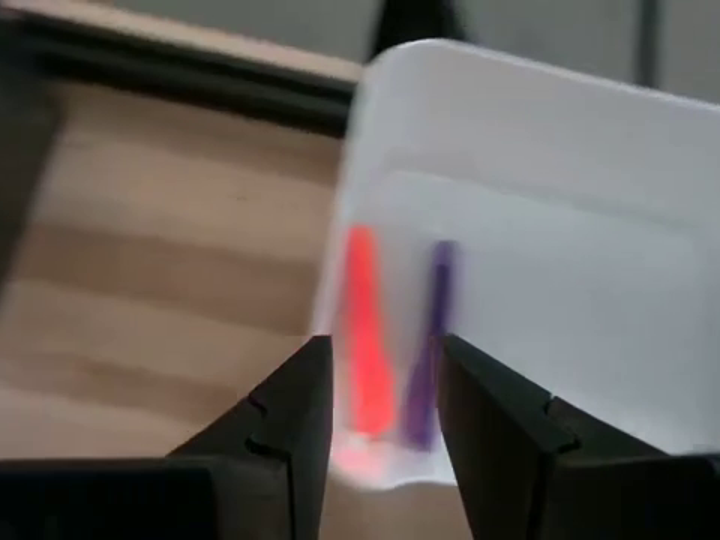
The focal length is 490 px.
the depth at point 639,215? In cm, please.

Around 24.5 centimeters.

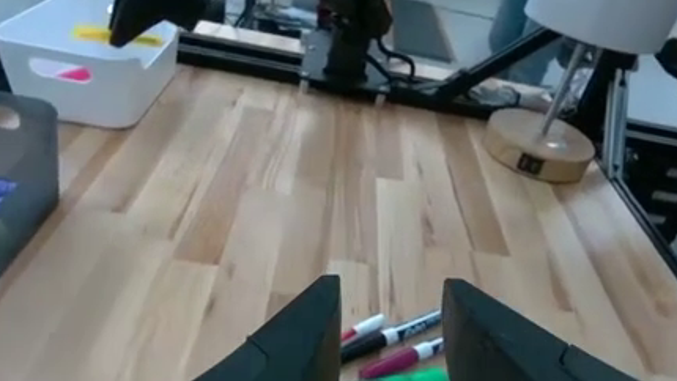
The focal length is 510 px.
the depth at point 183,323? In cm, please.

Around 36.2 centimeters.

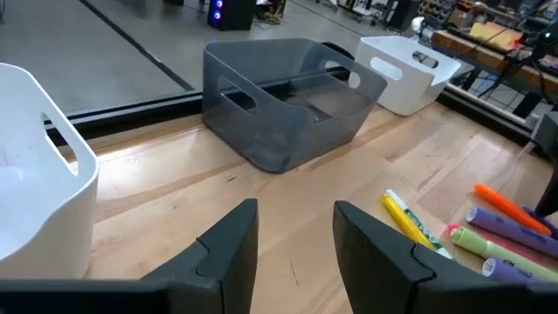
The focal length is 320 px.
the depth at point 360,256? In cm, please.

Around 8.3 centimeters.

